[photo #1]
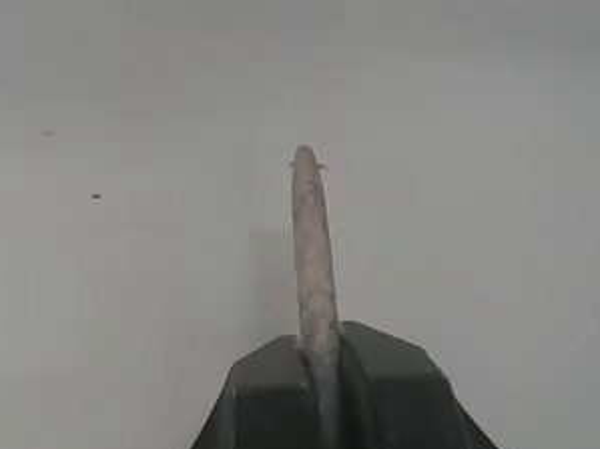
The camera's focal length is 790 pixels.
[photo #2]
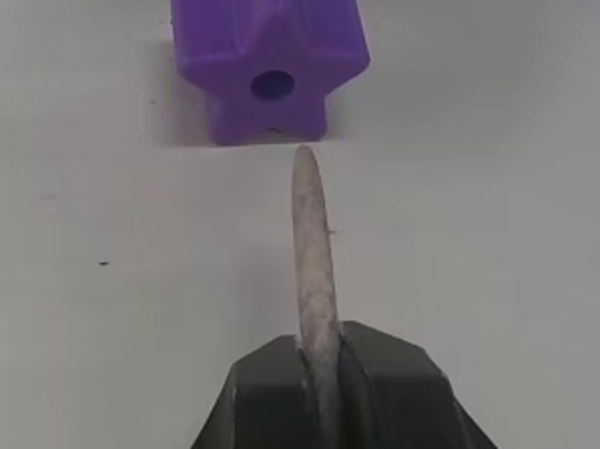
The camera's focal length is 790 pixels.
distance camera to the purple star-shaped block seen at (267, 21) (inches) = 4.9
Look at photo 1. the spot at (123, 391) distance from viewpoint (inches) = 4.2
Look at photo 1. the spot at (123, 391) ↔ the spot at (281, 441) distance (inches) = 1.7
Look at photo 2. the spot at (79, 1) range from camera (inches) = 6.5
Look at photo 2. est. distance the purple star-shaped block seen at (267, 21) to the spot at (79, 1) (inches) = 2.3
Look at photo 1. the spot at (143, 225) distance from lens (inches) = 4.8
